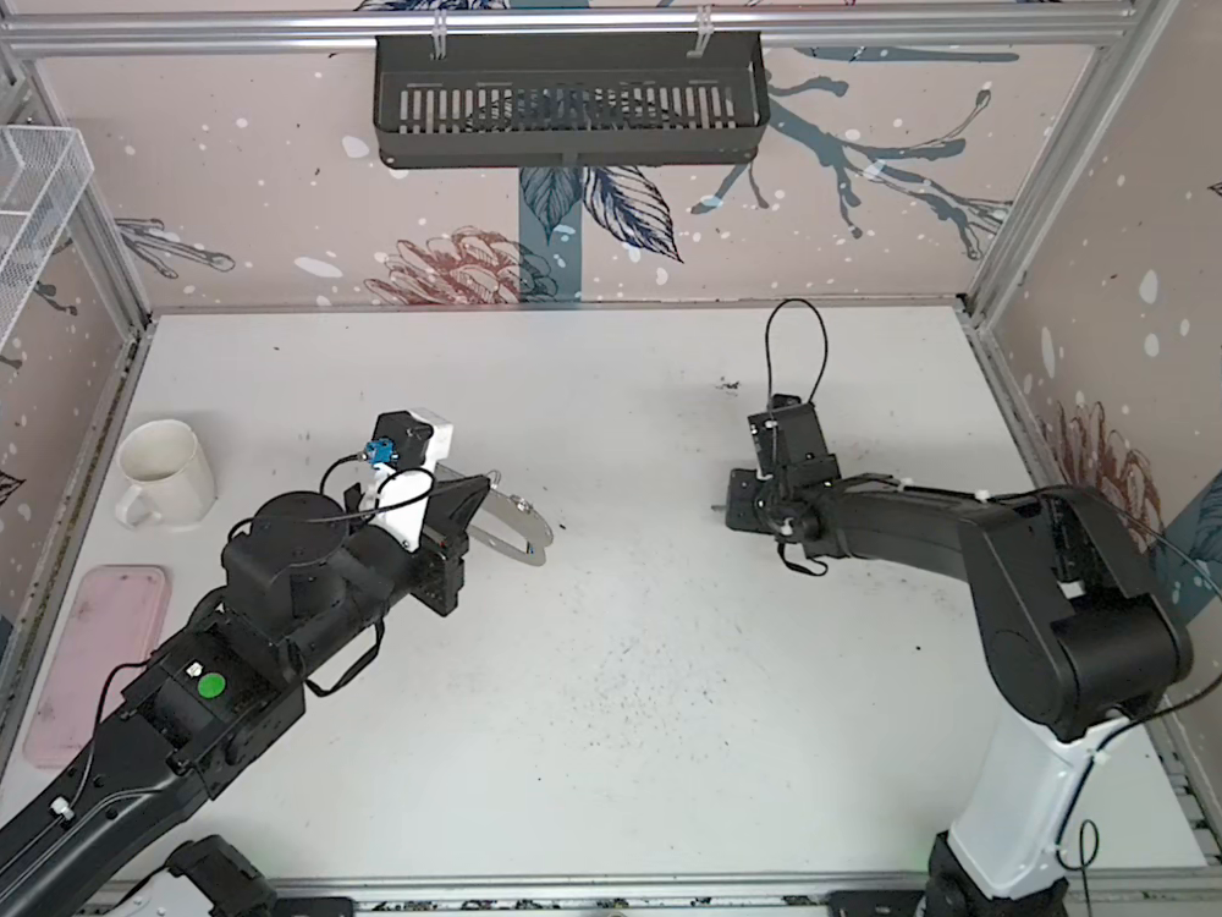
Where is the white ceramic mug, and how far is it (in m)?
(166, 472), 0.958 m
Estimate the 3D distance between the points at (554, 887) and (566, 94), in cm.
85.2
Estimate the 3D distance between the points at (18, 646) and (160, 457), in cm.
25.9
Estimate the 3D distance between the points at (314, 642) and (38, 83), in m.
0.805
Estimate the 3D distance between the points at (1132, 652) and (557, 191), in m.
0.829
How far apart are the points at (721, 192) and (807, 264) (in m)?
0.181
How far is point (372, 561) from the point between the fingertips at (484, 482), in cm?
13.1
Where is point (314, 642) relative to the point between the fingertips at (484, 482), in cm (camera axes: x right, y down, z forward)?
-10.3, 8.6, -14.0
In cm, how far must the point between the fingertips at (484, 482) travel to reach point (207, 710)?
26.9
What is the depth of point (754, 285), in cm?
128.5
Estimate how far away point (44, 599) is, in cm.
103.0
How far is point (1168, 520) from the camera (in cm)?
91.2
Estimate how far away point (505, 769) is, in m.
0.854
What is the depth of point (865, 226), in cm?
120.5
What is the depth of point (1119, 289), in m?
0.985
